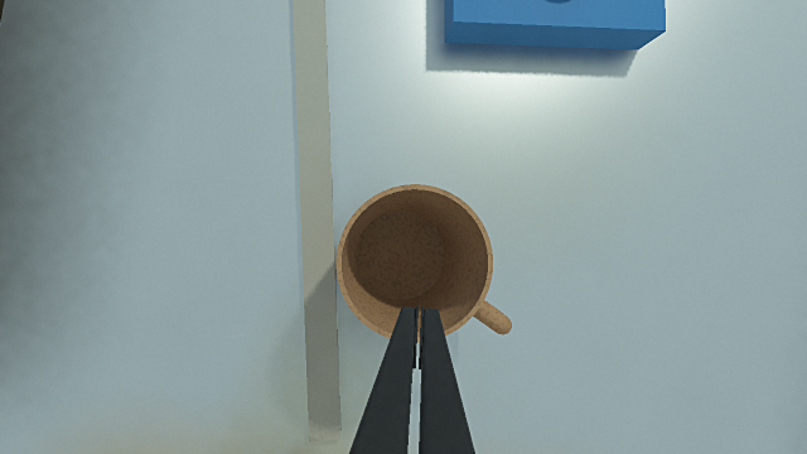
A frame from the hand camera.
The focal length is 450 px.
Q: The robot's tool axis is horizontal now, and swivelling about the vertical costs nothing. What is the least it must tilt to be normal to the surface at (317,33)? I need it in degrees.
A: ~90 degrees
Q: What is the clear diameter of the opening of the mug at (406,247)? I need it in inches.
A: ~2.6 inches
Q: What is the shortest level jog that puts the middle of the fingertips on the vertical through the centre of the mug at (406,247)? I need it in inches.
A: ~0.8 inches
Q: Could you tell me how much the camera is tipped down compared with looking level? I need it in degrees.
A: ~85 degrees
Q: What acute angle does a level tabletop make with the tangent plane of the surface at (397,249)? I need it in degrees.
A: ~0 degrees
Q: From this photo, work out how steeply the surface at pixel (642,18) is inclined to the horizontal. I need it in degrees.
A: ~0 degrees
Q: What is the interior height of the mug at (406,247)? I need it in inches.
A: ~3.3 inches
